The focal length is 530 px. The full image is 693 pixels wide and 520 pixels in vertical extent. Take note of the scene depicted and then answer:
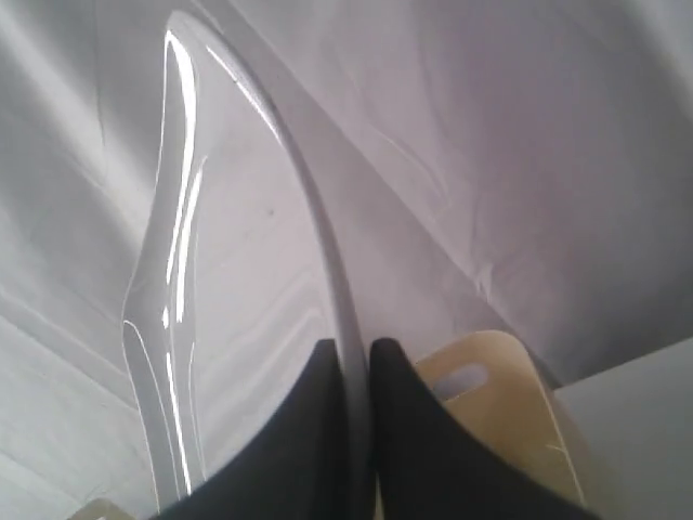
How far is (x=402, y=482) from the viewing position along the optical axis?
0.069 meters

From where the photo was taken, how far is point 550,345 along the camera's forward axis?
0.633 m

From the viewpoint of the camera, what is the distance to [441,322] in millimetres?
626

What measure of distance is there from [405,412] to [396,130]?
1.502 feet

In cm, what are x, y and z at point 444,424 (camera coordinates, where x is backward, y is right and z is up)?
(-8.2, 1.5, -2.8)

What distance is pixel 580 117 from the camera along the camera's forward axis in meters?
0.505

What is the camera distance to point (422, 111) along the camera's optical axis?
1.672 feet

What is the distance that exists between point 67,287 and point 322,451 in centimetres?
63.7

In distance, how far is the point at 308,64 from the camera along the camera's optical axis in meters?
0.495

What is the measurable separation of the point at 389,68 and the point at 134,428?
578 millimetres

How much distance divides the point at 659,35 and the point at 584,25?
64 millimetres

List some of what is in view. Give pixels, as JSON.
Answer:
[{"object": "square bin", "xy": [510, 412]}]

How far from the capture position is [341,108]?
1.683 ft

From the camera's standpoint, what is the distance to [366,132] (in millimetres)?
524

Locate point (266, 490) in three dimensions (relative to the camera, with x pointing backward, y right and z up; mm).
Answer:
(-65, -9, -30)
